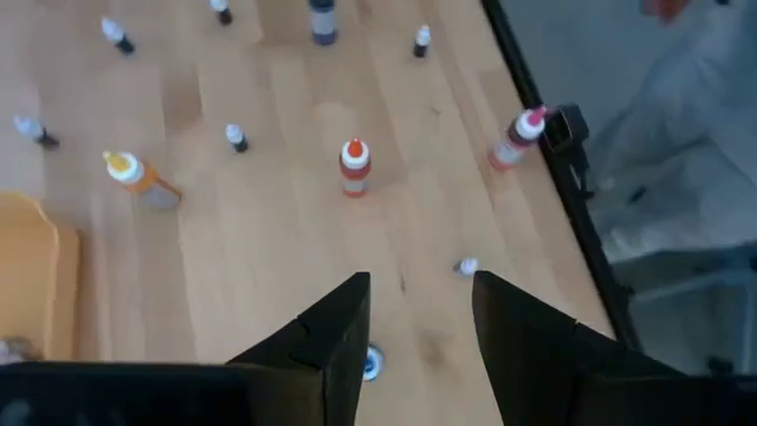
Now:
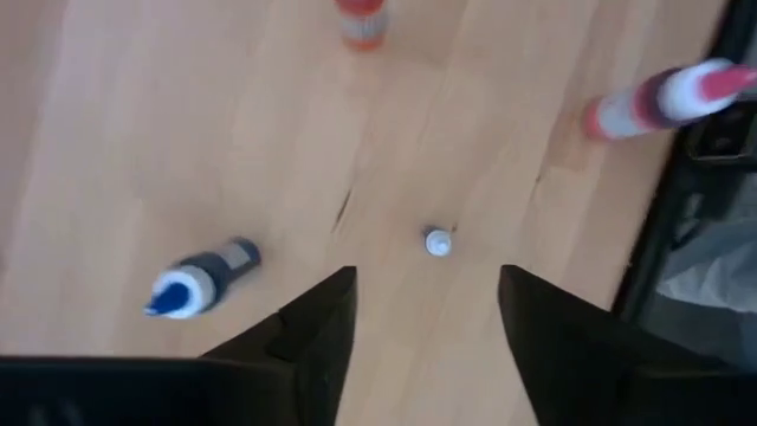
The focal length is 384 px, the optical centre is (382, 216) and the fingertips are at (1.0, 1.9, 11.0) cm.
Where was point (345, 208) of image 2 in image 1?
[404, 280]
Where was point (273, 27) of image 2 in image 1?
[306, 210]
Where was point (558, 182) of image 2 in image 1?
[504, 200]
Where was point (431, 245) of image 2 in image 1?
[466, 265]
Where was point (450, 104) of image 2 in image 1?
[422, 195]
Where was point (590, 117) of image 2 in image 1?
[494, 160]
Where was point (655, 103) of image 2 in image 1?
[519, 136]
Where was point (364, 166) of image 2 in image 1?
[399, 253]
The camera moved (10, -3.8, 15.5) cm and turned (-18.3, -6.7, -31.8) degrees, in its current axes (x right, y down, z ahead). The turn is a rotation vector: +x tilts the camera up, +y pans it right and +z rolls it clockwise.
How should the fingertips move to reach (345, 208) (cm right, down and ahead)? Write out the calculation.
Same point in image 1: (404, 280)
Lens distortion: small
Without the rotation = (404, 280) rotated by (18.3, 6.7, 31.8) degrees = (443, 177)
Parallax in x = 443 − 345 = 98 px
Pixels from centre = 443 − 382 = 61 px
Depth = (focal length × move right − pixels from centre × move ahead) ÷ parallax = (384 × 10 − 61 × 15.5) ÷ 98 = (3840 − 945.5) ÷ 98 = 2894.5 ÷ 98 = 29.5 cm
Right of the camera = (x − centre x) × depth ÷ focal length = (345 − 382) × 29.5 ÷ 384 = -2.8 cm
Down from the camera = (y − centre y) × depth ÷ focal length = (208 − 216) × 29.5 ÷ 384 = -0.6 cm
From the fingertips = (right, down, depth) − fingertips = (-2.8, -0.6, 29.5) − (1.0, 1.9, 11.0) = (-3.8, -2.5, 18.5) cm
Would closing now pinch that exact spot? no
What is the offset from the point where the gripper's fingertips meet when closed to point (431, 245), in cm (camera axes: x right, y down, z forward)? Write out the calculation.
Same point in image 1: (466, 265)
Lens distortion: small
Without the rotation = (466, 265) rotated by (18.3, 6.7, 31.8) degrees = (506, 198)
Parallax in x = 506 − 431 = 75 px
Pixels from centre = 506 − 382 = 124 px
Depth = (focal length × move right − pixels from centre × move ahead) ÷ parallax = (384 × 10 − 124 × 15.5) ÷ 75 = (3840 − 1922) ÷ 75 = 1918 ÷ 75 = 25.6 cm
Right of the camera = (x − centre x) × depth ÷ focal length = (431 − 382) × 25.6 ÷ 384 = 3.3 cm
Down from the camera = (y − centre y) × depth ÷ focal length = (245 − 216) × 25.6 ÷ 384 = 1.9 cm
From the fingertips = (right, down, depth) − fingertips = (3.3, 1.9, 25.6) − (1.0, 1.9, 11.0) = (2.3, 0.0, 14.6) cm
Would closing now pinch that exact spot? no
